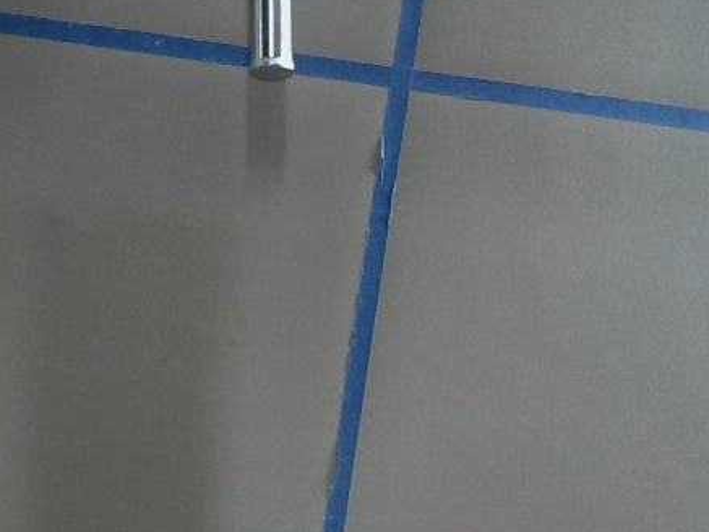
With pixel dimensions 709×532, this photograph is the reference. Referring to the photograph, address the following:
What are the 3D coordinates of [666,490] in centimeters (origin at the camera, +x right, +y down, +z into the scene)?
(15.0, 10.8, 37.4)

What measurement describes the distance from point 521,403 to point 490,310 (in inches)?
1.85

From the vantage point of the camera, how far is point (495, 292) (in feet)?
1.202

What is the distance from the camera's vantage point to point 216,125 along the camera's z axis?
1.168 ft

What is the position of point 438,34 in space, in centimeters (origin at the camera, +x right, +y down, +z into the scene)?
(4.0, -11.1, 36.2)

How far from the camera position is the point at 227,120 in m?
0.356

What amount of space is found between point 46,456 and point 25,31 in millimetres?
205

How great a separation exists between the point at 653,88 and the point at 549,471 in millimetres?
190

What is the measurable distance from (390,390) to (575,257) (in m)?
0.109

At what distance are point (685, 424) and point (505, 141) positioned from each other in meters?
0.161

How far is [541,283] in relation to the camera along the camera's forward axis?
14.48 inches

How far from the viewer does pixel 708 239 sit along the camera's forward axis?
373 mm

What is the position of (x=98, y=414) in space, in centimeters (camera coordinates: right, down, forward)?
(-12.4, 7.2, 35.5)

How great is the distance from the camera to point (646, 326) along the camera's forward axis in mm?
372

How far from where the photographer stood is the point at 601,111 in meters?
0.368

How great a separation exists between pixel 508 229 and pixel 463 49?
0.089 meters

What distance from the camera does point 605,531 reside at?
37.2 centimetres

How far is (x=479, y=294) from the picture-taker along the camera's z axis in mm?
366
